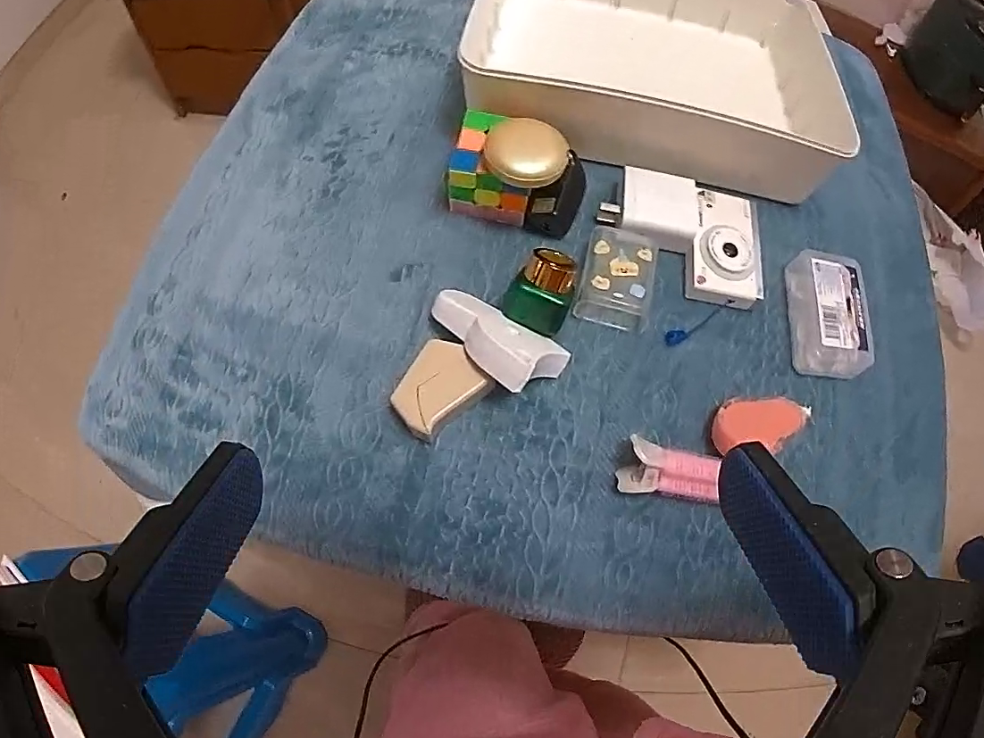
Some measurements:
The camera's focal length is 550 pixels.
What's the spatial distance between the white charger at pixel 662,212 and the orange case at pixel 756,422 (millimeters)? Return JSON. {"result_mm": 157}
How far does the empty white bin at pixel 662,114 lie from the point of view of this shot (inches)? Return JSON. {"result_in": 13.7}
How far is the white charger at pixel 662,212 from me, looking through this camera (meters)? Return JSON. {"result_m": 0.368}
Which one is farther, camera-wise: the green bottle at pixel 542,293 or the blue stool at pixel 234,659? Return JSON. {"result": "blue stool"}
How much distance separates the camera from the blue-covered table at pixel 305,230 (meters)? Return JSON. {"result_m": 0.385}
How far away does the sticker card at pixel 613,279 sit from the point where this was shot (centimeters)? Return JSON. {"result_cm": 34.5}
